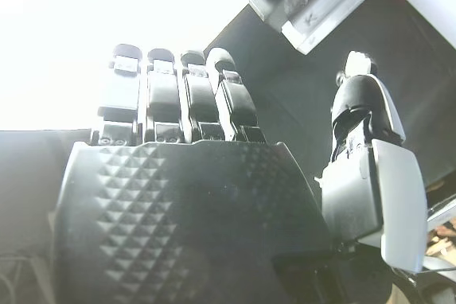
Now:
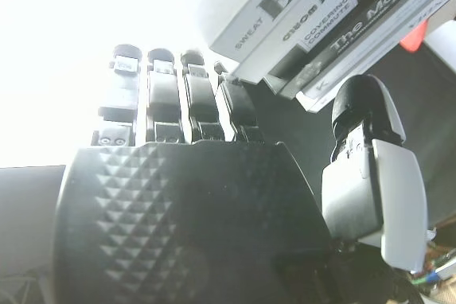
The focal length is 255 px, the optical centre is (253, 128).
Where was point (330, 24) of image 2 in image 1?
out of view
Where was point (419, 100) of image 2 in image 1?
[407, 67]
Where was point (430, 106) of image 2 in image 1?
[417, 72]
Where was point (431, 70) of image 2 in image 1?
[419, 36]
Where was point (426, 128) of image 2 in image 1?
[412, 95]
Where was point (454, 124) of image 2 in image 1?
[440, 90]
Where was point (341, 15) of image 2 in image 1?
out of view
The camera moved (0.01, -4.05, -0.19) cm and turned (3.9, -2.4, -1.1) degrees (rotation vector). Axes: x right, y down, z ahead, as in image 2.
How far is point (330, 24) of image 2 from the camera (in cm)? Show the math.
Match in image 1: out of view, so can't triangulate
Depth by eye ≈ 16.2 cm
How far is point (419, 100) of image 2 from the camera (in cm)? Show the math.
Match in image 1: (407, 67)
Lens distortion: too large to triangulate
Depth by eye ≈ 74.5 cm
